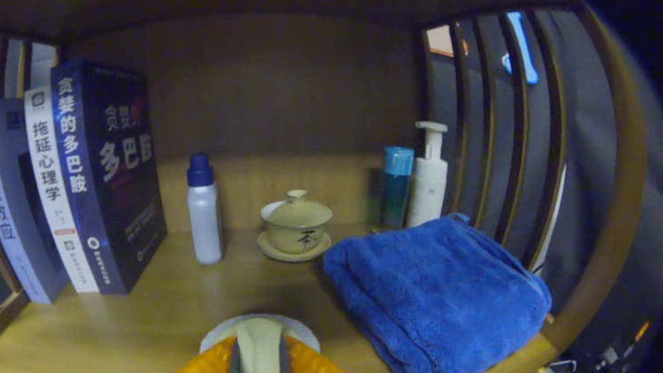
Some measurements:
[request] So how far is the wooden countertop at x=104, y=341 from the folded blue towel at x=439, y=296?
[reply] about 27.5 cm
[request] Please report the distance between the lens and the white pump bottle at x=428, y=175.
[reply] about 36.5 cm
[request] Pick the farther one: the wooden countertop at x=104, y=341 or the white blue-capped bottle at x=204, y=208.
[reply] the white blue-capped bottle
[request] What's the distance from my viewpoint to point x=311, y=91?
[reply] about 38.1 cm
